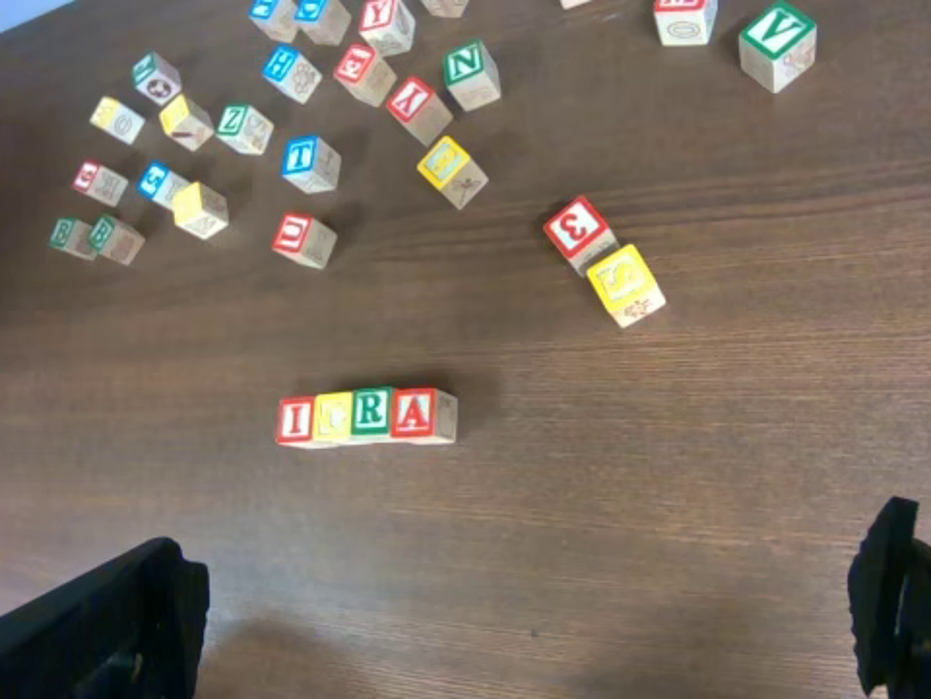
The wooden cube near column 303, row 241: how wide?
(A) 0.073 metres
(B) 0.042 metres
B
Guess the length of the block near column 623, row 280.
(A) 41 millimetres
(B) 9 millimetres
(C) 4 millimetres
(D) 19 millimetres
A
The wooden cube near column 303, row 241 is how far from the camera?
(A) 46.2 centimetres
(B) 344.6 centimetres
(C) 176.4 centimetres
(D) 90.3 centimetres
A
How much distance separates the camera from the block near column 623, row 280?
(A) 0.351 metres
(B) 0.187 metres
A
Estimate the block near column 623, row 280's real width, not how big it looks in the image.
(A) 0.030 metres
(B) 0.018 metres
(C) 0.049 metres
A
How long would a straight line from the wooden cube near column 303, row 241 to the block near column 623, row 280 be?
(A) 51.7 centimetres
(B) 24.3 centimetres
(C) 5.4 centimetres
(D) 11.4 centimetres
B
